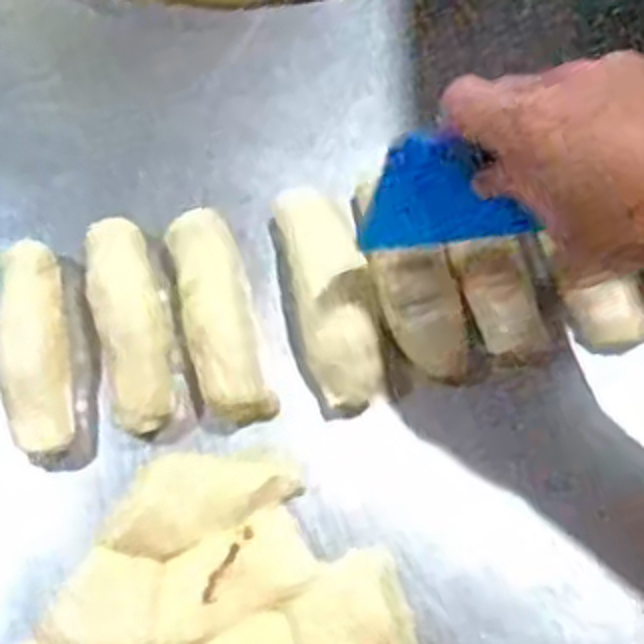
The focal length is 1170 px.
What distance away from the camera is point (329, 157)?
23.15 inches

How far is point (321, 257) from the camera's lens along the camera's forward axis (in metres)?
0.55

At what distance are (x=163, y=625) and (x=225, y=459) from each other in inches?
3.01

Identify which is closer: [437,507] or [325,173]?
[437,507]

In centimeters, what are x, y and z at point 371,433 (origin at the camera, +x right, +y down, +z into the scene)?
(2.3, 5.1, 54.2)

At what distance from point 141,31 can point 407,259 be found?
7.70 inches

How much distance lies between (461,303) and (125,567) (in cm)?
19.4

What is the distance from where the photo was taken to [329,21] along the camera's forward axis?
0.60m

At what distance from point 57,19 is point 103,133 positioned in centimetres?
7.6

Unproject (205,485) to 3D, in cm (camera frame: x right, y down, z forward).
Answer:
(-5.2, 7.3, 52.5)

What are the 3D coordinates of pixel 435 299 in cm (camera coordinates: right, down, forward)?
(5.3, -1.1, 54.8)

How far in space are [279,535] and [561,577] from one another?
126 mm

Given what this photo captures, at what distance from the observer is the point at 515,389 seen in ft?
1.80

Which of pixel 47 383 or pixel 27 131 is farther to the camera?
pixel 27 131

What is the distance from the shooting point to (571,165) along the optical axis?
409 millimetres

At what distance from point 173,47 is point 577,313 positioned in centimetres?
24.9

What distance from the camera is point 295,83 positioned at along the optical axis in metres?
0.60

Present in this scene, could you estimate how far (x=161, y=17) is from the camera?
0.61 metres

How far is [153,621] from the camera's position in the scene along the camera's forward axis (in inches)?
19.92

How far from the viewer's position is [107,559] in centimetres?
51.8
